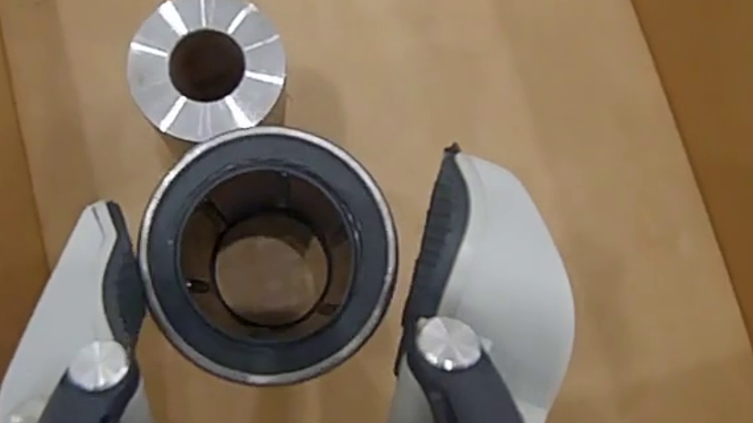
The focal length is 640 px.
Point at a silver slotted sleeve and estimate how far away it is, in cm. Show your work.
Location: (207, 59)
Edges: (129, 83), (284, 45)
Apparent size = sqrt((284 - 129)^2 + (83 - 45)^2) = 160 px
True size ≈ 3.7 cm
Distance = focal length * true size / apparent size = 640 * 3.7 / 160 = 14.8 cm
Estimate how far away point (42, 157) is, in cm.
19.4
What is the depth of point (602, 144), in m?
0.195
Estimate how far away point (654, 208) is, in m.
0.192
